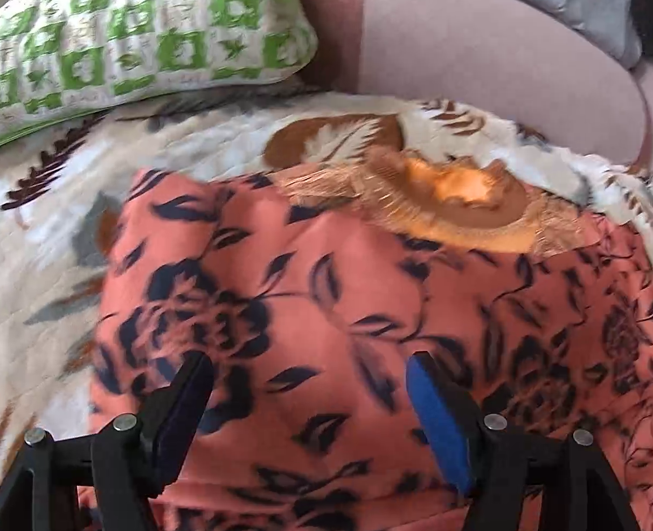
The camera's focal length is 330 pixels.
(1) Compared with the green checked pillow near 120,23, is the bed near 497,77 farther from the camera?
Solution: Yes
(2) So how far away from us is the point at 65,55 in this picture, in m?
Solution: 0.20 m
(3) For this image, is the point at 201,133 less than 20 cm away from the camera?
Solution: No
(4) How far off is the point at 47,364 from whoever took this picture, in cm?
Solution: 15 cm
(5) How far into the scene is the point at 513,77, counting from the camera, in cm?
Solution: 38 cm
